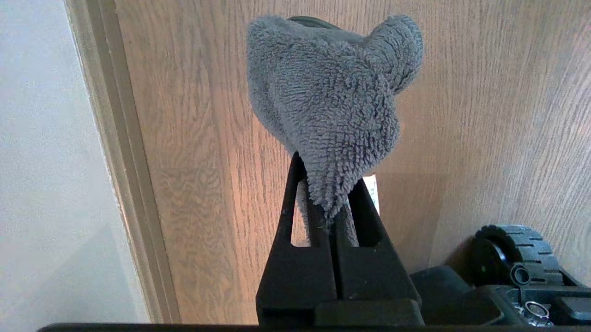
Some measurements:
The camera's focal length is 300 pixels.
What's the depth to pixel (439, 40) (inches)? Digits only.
16.4
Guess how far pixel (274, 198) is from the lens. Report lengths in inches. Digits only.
20.2
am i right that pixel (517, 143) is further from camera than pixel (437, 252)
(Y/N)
N
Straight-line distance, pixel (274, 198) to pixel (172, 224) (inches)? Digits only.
7.5
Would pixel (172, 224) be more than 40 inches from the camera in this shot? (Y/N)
N
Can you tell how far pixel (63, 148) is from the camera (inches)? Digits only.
14.0
